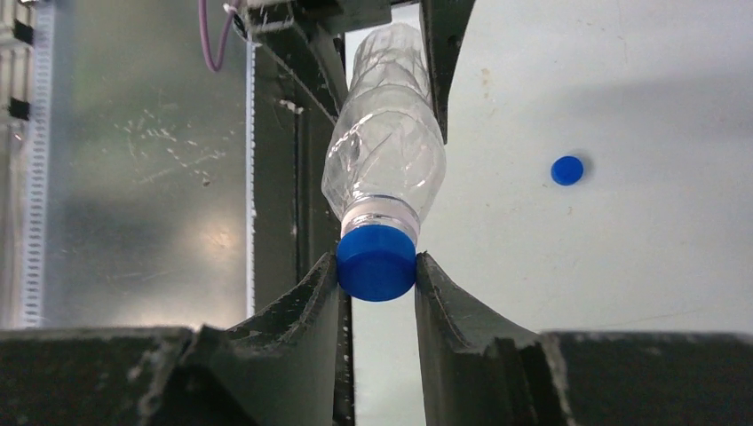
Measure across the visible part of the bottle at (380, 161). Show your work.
Real span ~ 5.6 cm
Edges: (329, 147), (442, 178)
Span in pixels = sqrt((442 - 329)**2 + (178 - 147)**2) = 117 px
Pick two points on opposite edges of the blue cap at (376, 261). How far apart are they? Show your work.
Real span ~ 2.8 cm
Edges: (376, 224), (376, 301)
Span in pixels = 301 - 224 = 77 px
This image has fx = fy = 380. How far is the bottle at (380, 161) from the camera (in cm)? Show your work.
Depth = focal length * real span / span in pixels = 380 * 5.6 / 117 = 18.2 cm
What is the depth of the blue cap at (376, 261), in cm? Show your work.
Depth = focal length * real span / span in pixels = 380 * 2.8 / 77 = 13.8 cm
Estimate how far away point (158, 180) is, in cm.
51.9
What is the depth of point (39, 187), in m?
0.57
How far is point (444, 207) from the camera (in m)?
0.43
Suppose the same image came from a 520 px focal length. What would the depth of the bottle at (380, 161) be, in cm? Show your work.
Depth = focal length * real span / span in pixels = 520 * 5.6 / 117 = 24.9 cm
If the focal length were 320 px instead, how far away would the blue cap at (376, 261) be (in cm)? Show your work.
Depth = focal length * real span / span in pixels = 320 * 2.8 / 77 = 11.6 cm
